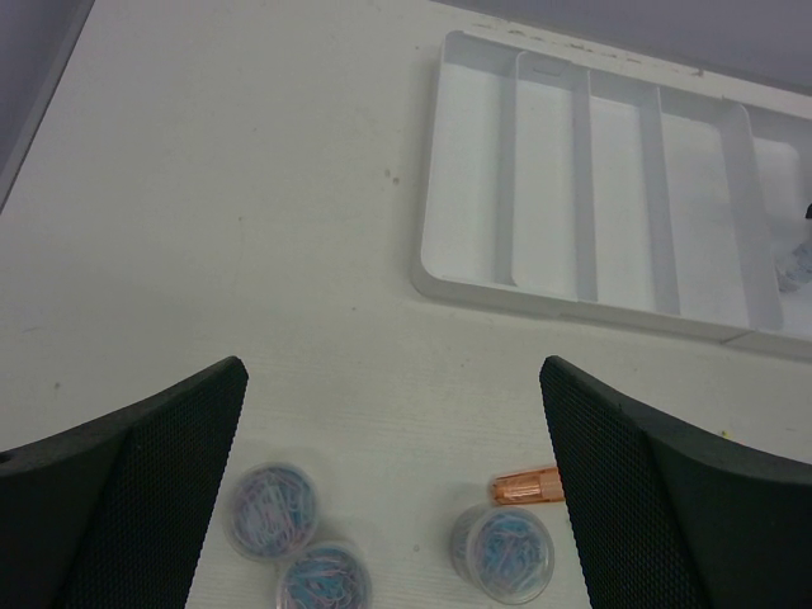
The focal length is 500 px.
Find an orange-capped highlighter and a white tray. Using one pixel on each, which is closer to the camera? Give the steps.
Orange-capped highlighter: pixel (537, 485), depth ≈ 38.1 cm
White tray: pixel (596, 196), depth ≈ 49.0 cm
Compare the depths: 38.1 < 49.0
Closer to the camera: orange-capped highlighter
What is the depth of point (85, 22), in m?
0.45
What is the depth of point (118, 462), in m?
0.09
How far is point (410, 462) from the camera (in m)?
0.38
